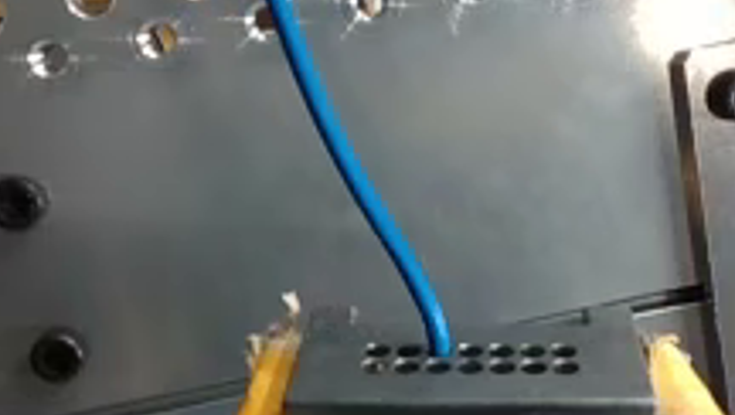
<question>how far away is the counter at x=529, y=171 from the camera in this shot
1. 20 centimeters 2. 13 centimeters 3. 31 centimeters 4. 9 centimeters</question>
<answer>1.</answer>
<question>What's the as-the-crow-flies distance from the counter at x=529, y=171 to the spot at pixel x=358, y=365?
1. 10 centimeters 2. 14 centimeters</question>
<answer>1.</answer>
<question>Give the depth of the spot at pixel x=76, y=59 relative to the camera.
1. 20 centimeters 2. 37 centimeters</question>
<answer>1.</answer>
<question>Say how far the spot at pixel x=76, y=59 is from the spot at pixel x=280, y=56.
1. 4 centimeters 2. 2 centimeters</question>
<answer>1.</answer>
